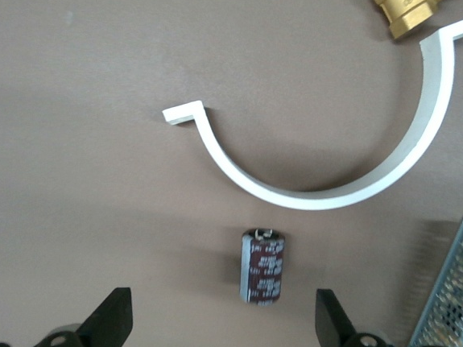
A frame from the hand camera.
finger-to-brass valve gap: 201 millimetres
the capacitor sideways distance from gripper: 23 millimetres to the right
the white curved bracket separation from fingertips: 196 millimetres
